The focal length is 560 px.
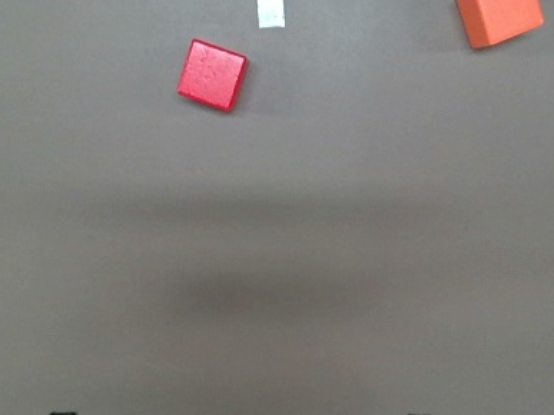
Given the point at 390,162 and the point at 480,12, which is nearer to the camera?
the point at 480,12

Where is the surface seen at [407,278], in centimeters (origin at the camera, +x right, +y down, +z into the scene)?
(13.5, 7.3, 57.1)

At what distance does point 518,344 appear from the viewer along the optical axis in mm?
587

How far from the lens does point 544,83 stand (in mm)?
532

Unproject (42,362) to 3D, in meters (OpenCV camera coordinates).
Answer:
(-0.251, 0.166, 0.588)

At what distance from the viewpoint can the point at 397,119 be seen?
0.539m

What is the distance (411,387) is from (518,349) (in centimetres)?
12.1

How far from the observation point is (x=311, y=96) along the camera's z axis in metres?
0.534

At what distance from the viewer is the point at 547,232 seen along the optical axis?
56.2 centimetres

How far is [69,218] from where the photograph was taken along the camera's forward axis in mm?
556

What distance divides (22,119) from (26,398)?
30.0 cm

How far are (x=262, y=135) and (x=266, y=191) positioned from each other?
0.055 metres

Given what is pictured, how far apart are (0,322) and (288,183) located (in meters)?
0.335

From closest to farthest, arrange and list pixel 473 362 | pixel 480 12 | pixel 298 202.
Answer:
pixel 480 12 < pixel 298 202 < pixel 473 362

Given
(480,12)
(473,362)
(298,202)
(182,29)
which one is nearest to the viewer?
(480,12)

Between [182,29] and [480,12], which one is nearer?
[480,12]

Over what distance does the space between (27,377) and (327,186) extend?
1.244 feet

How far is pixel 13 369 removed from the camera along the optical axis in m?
0.589

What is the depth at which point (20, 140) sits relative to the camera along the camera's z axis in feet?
1.772

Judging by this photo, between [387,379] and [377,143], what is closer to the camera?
[377,143]

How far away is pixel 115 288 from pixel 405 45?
0.376m

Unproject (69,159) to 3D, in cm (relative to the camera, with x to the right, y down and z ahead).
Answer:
(-20.3, -4.7, 54.4)

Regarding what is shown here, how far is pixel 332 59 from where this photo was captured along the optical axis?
527mm
